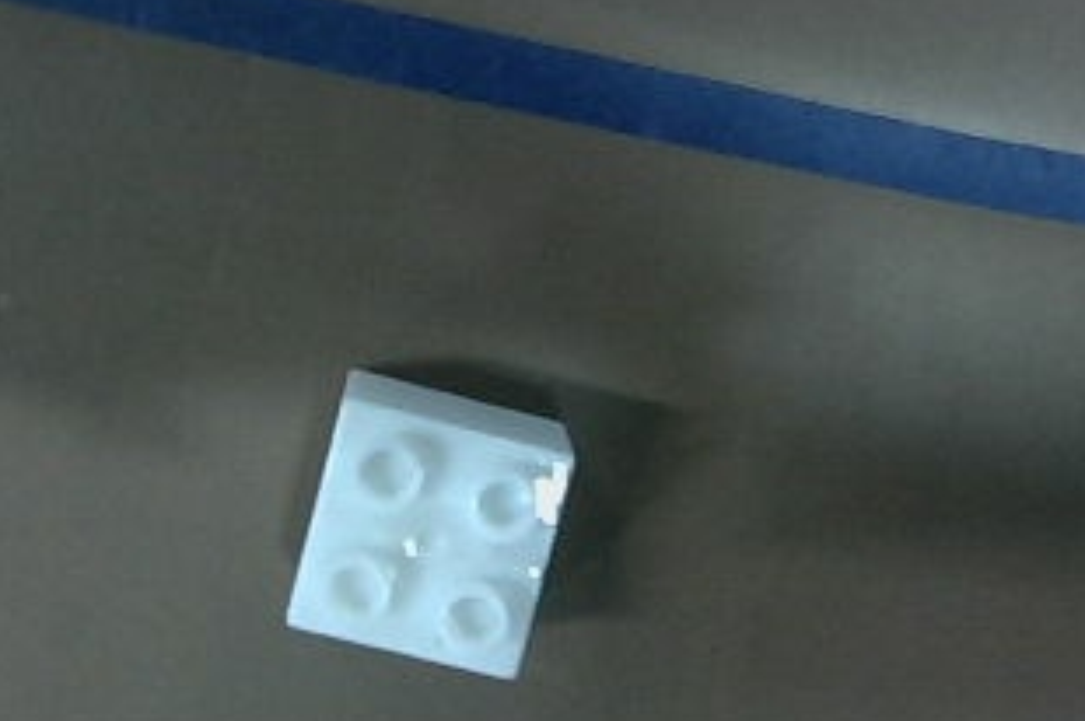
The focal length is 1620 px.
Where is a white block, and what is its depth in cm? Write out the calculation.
Position in the image: (446, 484)
Endpoints: (401, 651), (465, 400)
Size in the image = √((465 - 401)² + (651 - 400)²) = 259 px
Physical size ≈ 3.4 cm
Depth = focal length · physical size / size in the image = 1620 · 3.4 / 259 = 21.3 cm
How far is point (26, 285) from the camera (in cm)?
22.3
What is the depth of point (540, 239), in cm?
22.7
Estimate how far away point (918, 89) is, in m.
0.228
